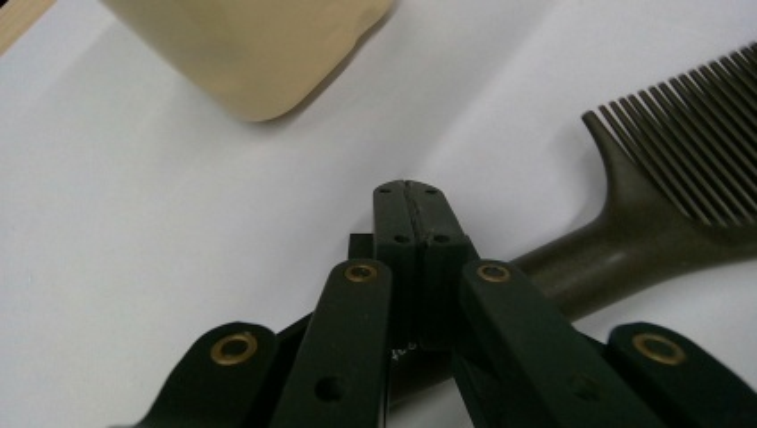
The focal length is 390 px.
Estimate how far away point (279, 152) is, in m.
0.14
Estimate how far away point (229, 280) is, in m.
0.12
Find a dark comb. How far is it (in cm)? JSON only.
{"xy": [673, 227], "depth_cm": 8.6}
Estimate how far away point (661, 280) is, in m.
0.09
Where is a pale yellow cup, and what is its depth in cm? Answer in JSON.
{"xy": [256, 49], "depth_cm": 10.8}
